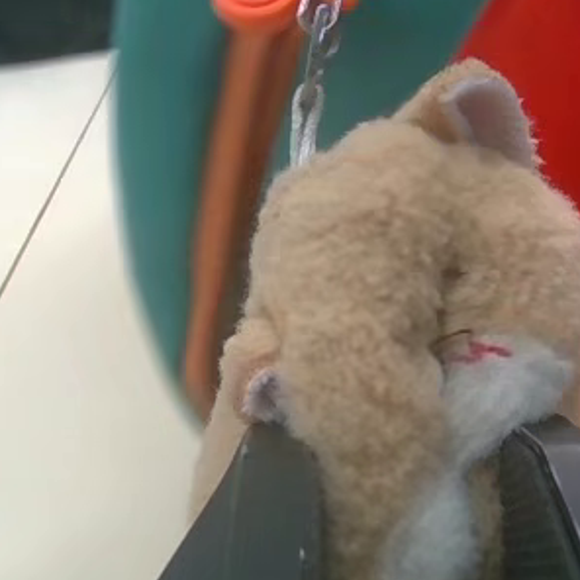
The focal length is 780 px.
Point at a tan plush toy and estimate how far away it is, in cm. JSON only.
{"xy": [420, 426], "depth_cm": 7.8}
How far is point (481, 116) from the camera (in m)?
0.093
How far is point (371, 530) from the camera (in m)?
0.075
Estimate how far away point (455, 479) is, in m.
0.079
